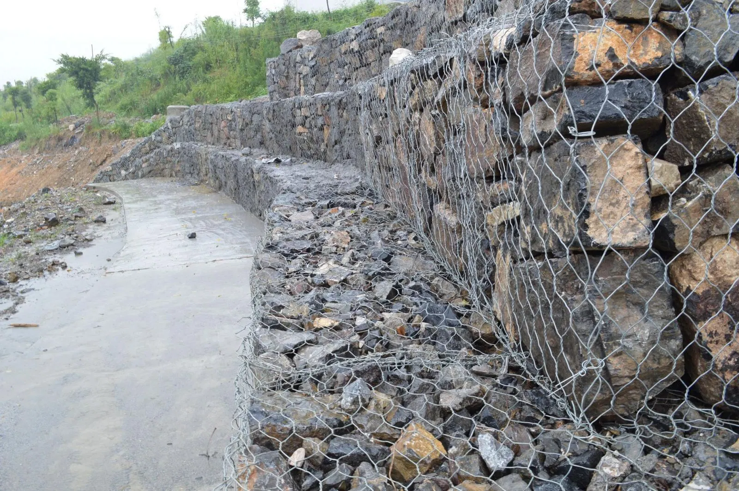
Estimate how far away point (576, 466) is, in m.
1.335
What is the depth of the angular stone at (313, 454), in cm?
153.0
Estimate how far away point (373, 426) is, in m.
1.606
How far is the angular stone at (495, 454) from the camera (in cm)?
142.2
